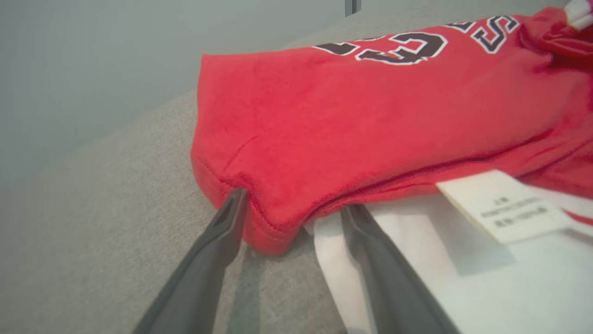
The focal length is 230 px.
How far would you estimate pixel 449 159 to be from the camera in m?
0.09

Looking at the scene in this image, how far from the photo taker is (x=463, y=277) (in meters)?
0.09

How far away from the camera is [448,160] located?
92 mm

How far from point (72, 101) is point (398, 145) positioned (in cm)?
53.8

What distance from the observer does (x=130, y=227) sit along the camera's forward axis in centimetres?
13.7

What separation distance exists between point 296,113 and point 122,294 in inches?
4.98

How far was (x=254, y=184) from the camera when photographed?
0.10m

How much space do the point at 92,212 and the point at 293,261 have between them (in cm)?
14.8

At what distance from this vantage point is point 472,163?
0.303 feet

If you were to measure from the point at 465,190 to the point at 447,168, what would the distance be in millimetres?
14

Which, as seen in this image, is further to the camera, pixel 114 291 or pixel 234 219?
pixel 114 291

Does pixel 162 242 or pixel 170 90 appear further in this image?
pixel 170 90

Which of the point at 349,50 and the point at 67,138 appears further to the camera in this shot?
the point at 67,138

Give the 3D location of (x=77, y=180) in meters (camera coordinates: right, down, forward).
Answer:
(-0.183, 0.015, 0.186)

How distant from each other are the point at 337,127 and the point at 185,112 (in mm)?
168

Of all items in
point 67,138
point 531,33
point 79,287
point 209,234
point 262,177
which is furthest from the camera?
point 67,138

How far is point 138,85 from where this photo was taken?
0.44 meters

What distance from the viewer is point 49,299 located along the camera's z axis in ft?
0.38

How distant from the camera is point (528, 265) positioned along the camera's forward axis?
8.5cm

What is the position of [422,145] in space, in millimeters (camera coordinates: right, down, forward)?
(53, -7, 95)

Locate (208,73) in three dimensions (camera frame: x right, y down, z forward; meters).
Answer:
(-0.051, -0.052, 0.133)

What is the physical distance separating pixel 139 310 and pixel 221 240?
0.07 meters

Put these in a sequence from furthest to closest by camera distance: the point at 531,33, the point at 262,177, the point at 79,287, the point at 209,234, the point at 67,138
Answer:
the point at 67,138 → the point at 531,33 → the point at 79,287 → the point at 262,177 → the point at 209,234
